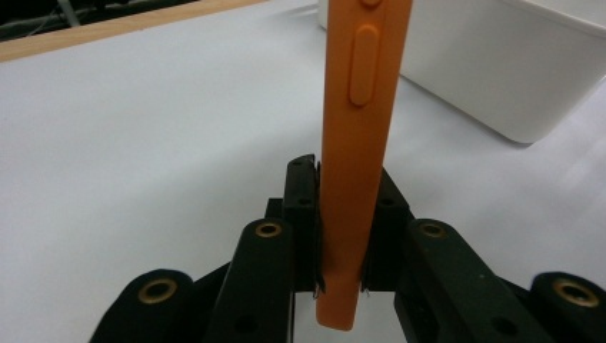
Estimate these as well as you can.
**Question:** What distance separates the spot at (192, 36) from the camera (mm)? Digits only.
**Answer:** 342

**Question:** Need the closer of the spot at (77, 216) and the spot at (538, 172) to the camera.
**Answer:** spot at (77, 216)

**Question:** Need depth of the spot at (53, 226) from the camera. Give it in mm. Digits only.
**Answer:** 180

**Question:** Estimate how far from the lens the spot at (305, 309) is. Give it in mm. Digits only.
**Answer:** 156

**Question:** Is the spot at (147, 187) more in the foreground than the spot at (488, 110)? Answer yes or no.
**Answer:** yes

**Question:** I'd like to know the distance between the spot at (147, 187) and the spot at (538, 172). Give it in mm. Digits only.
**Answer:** 276

